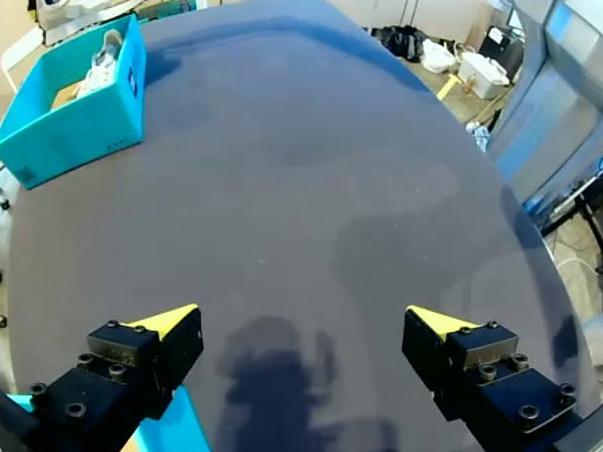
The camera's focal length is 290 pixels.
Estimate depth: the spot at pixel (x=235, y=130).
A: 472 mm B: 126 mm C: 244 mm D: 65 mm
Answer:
A: 472 mm
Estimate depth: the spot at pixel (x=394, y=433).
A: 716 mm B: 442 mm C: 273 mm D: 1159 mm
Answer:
C: 273 mm
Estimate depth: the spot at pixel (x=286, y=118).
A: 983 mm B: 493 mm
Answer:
B: 493 mm
